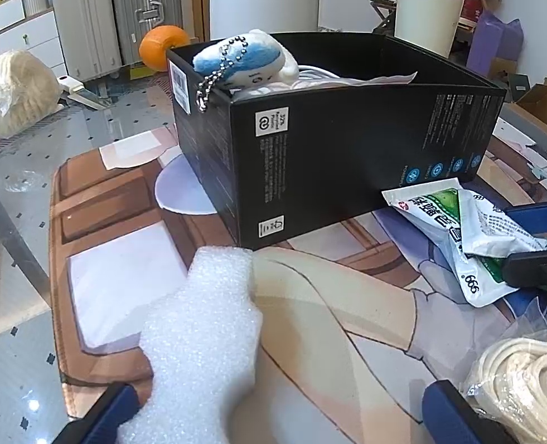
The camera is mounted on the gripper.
Is the surface at (80, 115) more in the foreground than the surface at (376, 256)?
a: Yes b: No
b

What distance separates the surface at (90, 386) from the camera?
a: 2.4 inches b: 4.2 inches
b

Say which is nearer to the lens: the surface at (253, 205) or the surface at (129, 91).
a: the surface at (253, 205) b: the surface at (129, 91)
a

